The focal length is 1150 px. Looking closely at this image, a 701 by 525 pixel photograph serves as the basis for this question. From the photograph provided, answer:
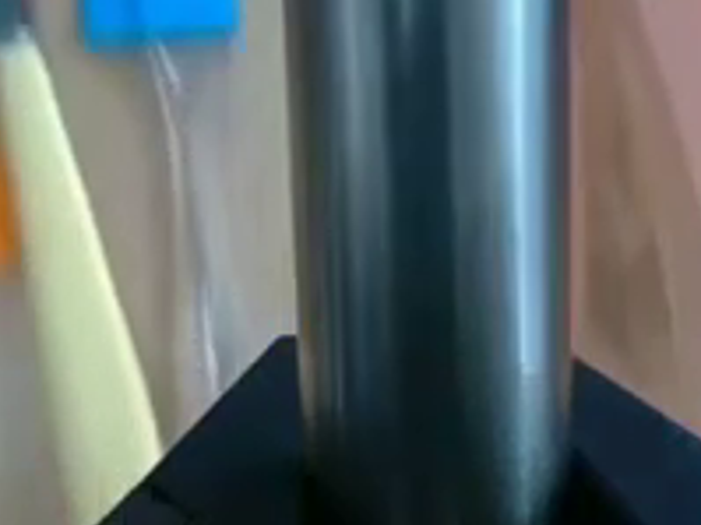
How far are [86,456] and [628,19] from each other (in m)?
0.15

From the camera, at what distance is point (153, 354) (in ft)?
0.76

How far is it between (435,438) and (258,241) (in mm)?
169

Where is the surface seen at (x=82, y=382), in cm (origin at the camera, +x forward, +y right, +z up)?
(22.1, -5.2, -2.3)

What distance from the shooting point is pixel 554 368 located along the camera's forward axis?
0.245 feet

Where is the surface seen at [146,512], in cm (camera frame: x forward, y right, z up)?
(7.1, -1.3, -1.5)

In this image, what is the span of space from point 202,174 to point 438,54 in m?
0.18

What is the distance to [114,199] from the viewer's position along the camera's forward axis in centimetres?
23.5

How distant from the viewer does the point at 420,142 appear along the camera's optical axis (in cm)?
6.8

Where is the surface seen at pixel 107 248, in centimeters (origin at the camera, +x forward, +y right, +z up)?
(23.3, -5.0, 0.3)

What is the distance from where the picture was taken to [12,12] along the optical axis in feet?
0.77

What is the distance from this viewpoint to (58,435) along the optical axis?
22.2 centimetres

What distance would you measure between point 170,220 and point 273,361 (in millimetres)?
143

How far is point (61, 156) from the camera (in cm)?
22.9

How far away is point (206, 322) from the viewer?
234 millimetres

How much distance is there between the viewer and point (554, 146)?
0.235 feet
